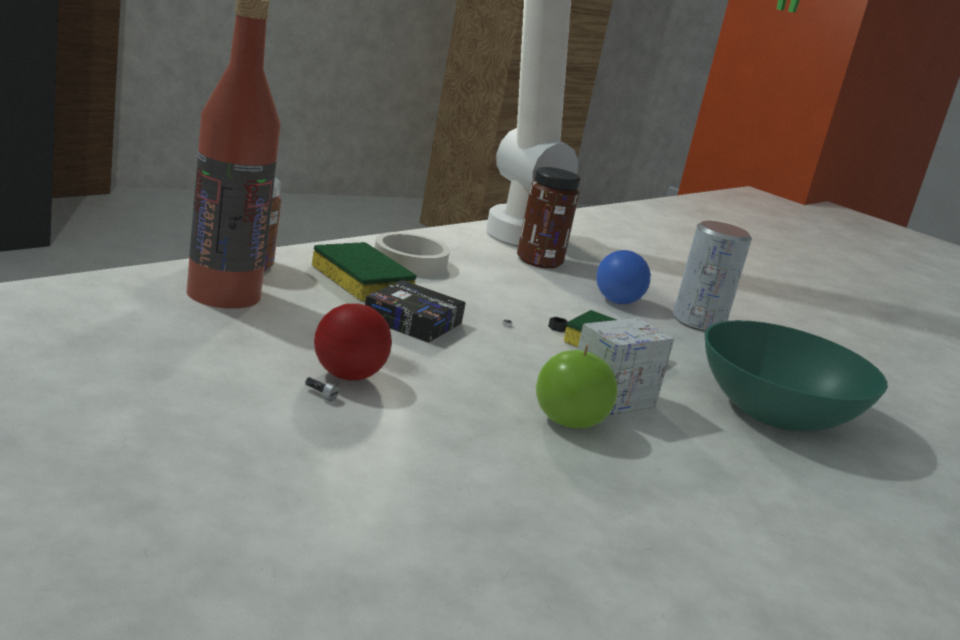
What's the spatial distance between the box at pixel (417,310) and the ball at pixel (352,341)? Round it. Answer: Looks like 7 in.
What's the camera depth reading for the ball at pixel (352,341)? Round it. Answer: Estimated at 35 in.
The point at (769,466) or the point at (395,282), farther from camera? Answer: The point at (395,282), I'd say.
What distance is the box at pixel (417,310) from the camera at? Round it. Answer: That's 42 in.
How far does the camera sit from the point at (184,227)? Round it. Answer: About 141 in from the camera.
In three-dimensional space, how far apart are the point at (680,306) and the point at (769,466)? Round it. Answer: That's roughly 13 in.
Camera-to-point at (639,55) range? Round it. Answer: It's about 186 in away.
